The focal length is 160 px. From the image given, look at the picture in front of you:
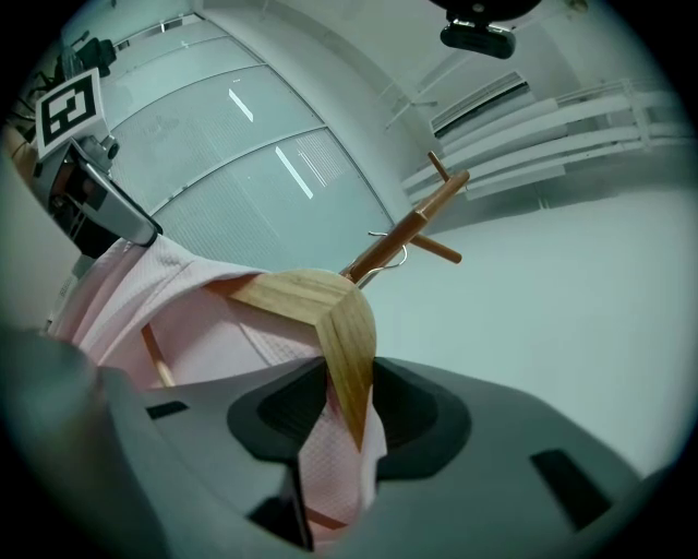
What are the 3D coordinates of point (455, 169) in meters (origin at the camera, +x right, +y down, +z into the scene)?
(0.750, -0.770, 0.938)

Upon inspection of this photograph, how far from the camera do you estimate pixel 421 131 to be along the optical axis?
1.216 metres

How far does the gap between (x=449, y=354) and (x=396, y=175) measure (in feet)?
4.587

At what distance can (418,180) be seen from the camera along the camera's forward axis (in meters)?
1.162

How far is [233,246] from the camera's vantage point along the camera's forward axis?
784mm

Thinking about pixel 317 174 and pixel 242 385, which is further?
pixel 317 174

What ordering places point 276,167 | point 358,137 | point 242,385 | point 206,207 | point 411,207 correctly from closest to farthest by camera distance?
point 242,385 < point 206,207 < point 276,167 < point 358,137 < point 411,207

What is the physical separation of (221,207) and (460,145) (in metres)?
1.551

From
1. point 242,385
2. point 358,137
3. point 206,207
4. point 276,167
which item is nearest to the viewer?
point 242,385

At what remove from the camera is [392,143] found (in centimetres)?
123.4

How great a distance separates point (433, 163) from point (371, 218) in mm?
950

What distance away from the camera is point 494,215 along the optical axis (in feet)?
2.930

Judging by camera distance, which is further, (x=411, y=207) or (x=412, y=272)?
(x=411, y=207)

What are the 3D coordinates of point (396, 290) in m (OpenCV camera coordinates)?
(0.276, 0.082, 0.968)

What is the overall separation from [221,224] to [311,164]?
2.229 feet

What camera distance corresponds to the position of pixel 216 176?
707 millimetres

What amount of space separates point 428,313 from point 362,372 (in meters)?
0.670

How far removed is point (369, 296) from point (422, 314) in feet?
1.551

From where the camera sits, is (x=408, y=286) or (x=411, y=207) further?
(x=411, y=207)

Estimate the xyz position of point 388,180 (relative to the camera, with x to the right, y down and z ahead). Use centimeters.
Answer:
(31.8, -80.4, 123.8)

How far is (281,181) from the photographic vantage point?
0.887m

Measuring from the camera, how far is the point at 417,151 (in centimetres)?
137.0

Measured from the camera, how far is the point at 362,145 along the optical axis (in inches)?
43.94
